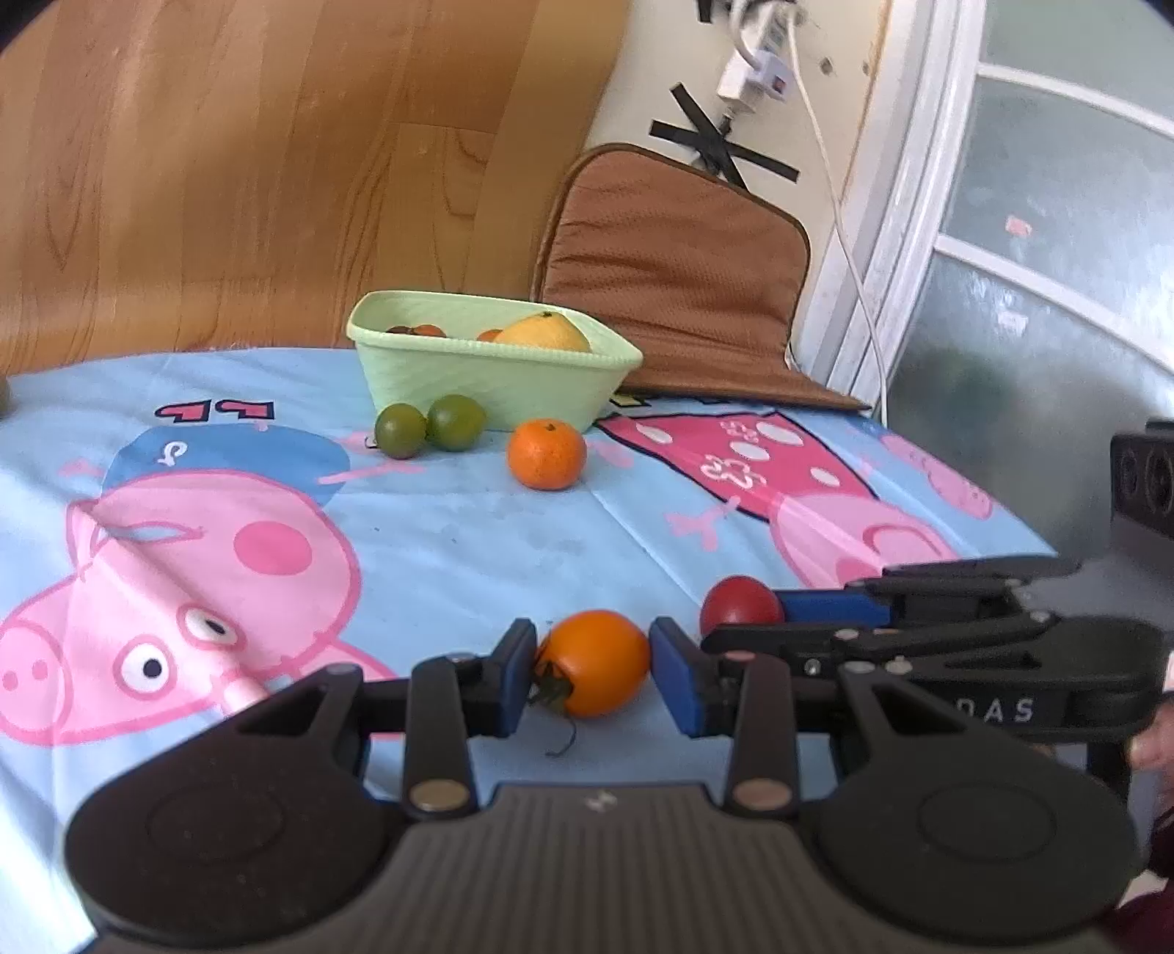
The tangerine at <544, 452> or the green basket, farther from camera?
=> the green basket
Do you know how wide the tangerine at <544, 452> is in centimetres?
=> 3.8cm
How much distance lies between the green basket at <515, 382> and the tangerine at <544, 452>, point to point in centimetres?
=> 6.2cm
